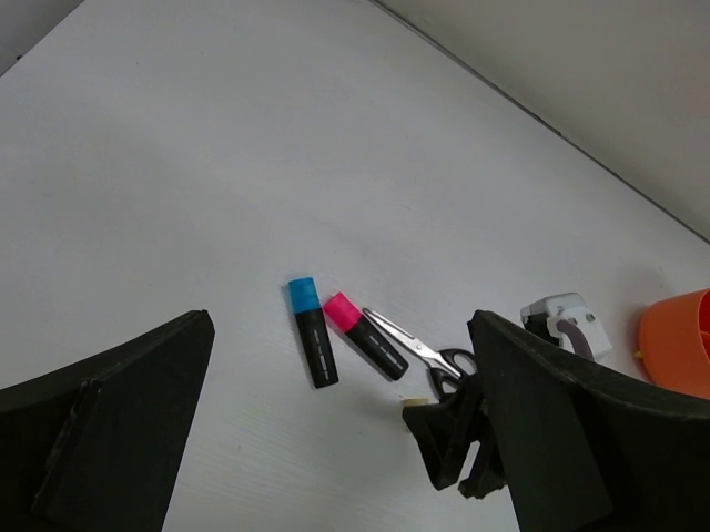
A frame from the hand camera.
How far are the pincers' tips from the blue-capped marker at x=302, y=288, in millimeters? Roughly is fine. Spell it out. two hundred sixty-nine millimetres
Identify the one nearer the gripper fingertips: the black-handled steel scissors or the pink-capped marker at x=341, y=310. the pink-capped marker
